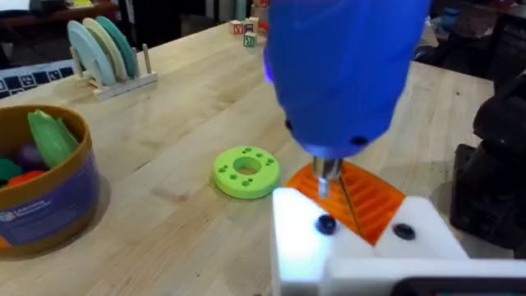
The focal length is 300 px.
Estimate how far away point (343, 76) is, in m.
0.087
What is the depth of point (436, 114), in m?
0.602
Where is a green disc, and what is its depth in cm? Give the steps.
Pixel: (245, 164)
Edges: (214, 172), (279, 172)
Span in the image = 279 - 214 = 65 px
Physical span ~ 8.4 cm
Distance from the camera = focal length * physical span / span in the image = 300 * 8.4 / 65 = 38.8 cm
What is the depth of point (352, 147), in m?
0.104
